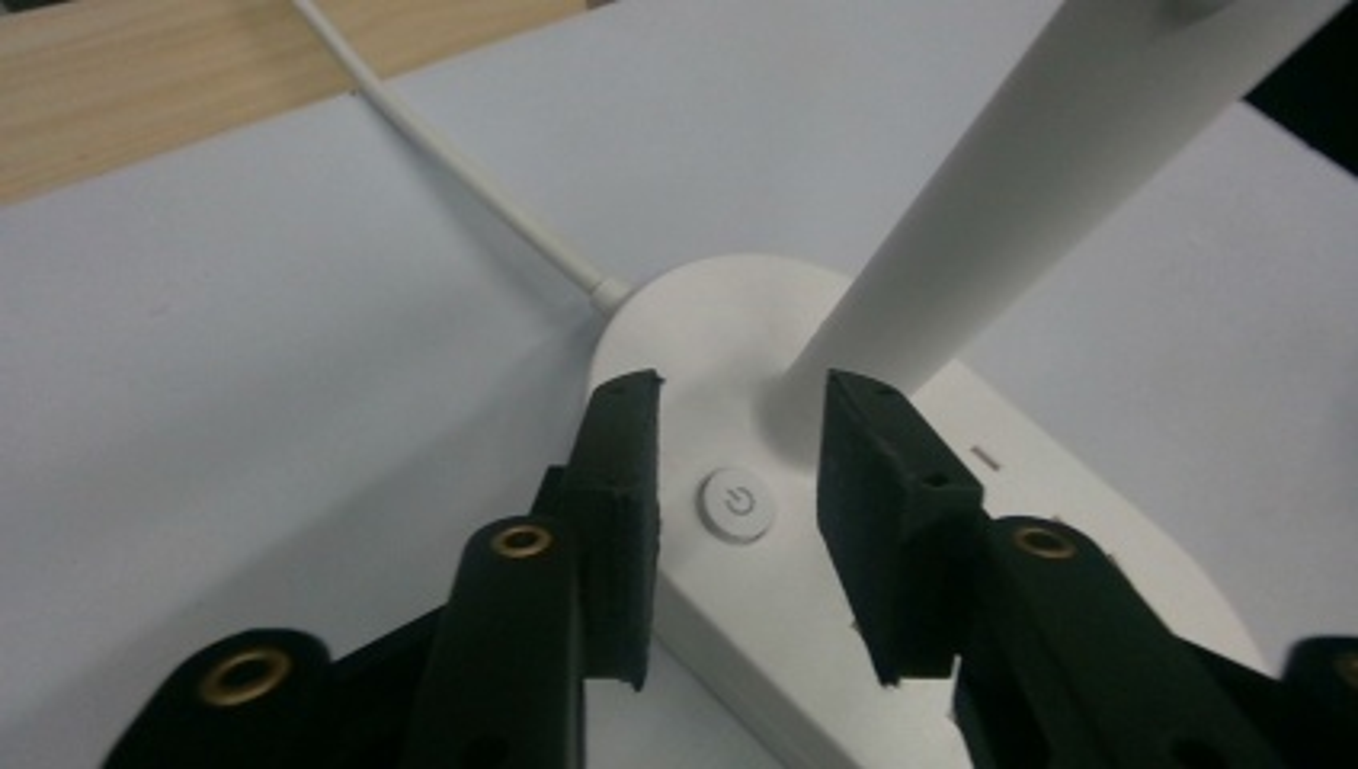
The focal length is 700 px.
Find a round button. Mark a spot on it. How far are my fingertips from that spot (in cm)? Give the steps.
Where the fingertips would meet: pixel (738, 431), depth ≈ 11.4 cm
Round button: pixel (731, 498), depth ≈ 14.4 cm
Ahead = object depth - fingertip depth = 14.4 - 11.4 = 3.0 cm
Right of the fingertips ≈ 0.1 cm
Down from the fingertips ≈ 1.6 cm
Straight-line distance = √(ahead² + right² + down²) = √(3.0² + 0.1² + 1.6²) = 3.4 cm
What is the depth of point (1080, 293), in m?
0.262
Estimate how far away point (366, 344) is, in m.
0.175
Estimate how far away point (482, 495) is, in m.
0.163
